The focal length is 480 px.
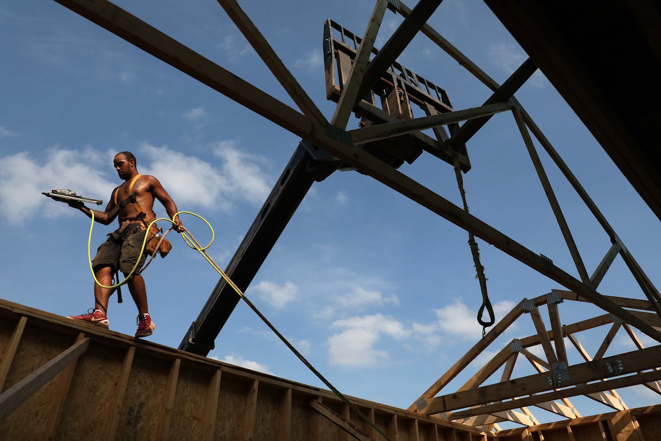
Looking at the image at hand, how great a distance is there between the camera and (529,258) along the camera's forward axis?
437 cm

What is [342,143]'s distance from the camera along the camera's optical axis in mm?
3131

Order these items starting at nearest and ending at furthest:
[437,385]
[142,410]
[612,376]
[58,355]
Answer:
[58,355] → [142,410] → [612,376] → [437,385]

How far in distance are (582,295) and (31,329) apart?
5247 mm

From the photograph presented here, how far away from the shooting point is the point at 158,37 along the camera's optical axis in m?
2.42

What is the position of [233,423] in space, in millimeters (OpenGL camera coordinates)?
(-1061, -2223, -5223)

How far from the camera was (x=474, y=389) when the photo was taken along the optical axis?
7.95m

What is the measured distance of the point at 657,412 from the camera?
8508 mm

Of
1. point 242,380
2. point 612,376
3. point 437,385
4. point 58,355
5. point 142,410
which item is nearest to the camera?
point 58,355

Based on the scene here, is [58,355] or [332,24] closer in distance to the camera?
[58,355]

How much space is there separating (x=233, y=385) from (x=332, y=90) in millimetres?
3496

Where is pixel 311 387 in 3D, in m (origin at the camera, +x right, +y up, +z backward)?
(-0.25, -2.14, -6.11)

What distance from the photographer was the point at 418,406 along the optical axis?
8.29 metres

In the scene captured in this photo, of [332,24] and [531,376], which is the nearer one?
[332,24]

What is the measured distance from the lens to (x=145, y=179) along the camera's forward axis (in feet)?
15.8

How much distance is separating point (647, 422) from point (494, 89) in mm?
6969

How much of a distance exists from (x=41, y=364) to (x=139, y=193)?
1.73 meters

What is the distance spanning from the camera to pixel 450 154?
6.31 metres

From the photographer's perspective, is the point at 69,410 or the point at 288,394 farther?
the point at 288,394

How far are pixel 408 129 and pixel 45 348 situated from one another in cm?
367

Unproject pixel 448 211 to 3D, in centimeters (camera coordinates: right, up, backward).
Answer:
(91, 7, -369)

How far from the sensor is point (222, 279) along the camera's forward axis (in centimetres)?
651

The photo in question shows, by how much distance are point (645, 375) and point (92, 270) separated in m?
7.63
